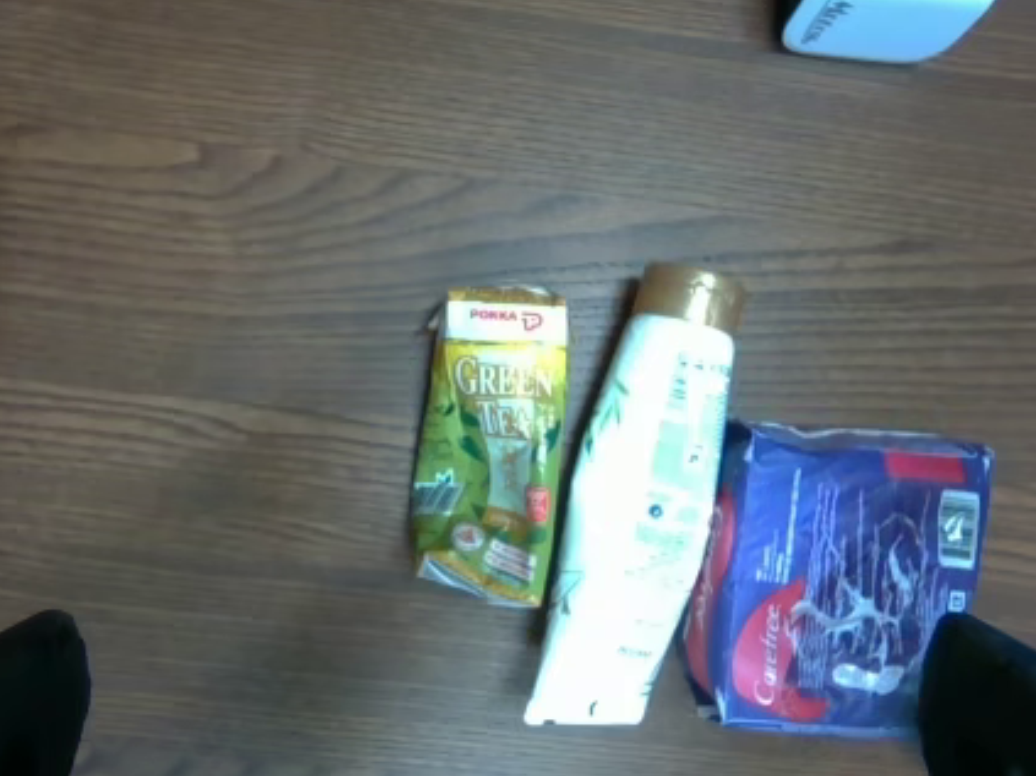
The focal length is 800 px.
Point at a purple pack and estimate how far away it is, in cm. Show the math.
Position in the image: (848, 525)
Opposite edges: (705, 563), (970, 601)
Size in pixels = √((970 − 705)² + (601 − 563)²) = 268 px
Physical size ≈ 11.2 cm
Distance = focal length × physical size / size in pixels = 800 × 11.2 / 268 = 33.4 cm
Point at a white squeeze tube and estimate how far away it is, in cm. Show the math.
Position in the image: (642, 488)
Opposite edges: (597, 722), (688, 268)
Size in pixels = √((688 − 597)² + (722 − 268)²) = 463 px
Physical size ≈ 20.4 cm
Distance = focal length × physical size / size in pixels = 800 × 20.4 / 463 = 35.2 cm
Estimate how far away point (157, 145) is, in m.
0.381
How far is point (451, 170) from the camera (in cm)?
39.3
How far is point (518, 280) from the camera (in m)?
0.391
